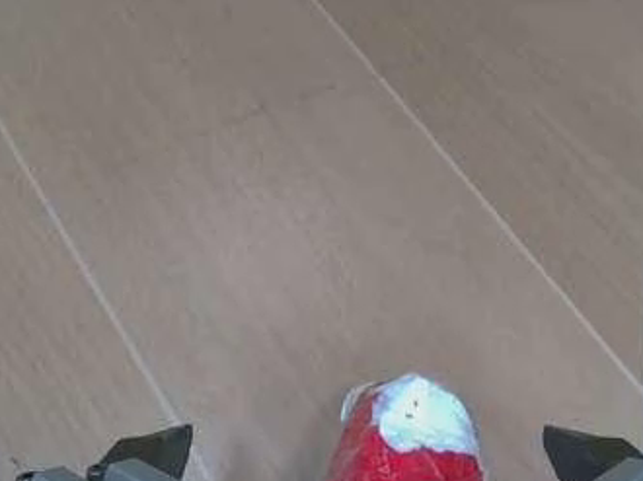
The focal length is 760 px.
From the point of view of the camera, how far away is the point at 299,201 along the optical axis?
29.7 cm

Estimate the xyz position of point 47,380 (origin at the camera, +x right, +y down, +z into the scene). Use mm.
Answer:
(-96, 50, 268)

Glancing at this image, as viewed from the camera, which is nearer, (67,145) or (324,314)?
(324,314)

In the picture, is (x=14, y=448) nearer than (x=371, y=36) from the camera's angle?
Yes

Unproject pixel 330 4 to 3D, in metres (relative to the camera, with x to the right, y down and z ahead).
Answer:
(0.004, -0.103, 0.337)

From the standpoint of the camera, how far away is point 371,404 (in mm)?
220

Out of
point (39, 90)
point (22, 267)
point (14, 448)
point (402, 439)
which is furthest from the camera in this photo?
point (39, 90)

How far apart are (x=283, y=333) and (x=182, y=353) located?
0.120 feet

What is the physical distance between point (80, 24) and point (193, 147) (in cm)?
8.2

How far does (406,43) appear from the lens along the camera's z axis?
1.075 ft

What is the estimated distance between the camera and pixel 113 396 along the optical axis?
266mm

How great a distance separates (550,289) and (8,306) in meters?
0.199

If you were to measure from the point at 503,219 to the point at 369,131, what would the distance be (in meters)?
0.064

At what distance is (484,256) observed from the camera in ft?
0.938

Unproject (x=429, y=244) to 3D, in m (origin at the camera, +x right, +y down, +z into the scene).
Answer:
(0.041, 0.002, 0.288)

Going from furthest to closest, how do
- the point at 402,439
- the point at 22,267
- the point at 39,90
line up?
the point at 39,90
the point at 22,267
the point at 402,439

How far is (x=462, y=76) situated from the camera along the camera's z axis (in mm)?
320

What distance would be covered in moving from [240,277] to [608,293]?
0.446ft

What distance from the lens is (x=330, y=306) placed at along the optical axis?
10.97 inches

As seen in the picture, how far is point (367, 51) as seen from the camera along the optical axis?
32.6 cm

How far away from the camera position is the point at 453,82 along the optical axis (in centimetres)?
31.9

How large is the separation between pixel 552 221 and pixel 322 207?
0.088 metres
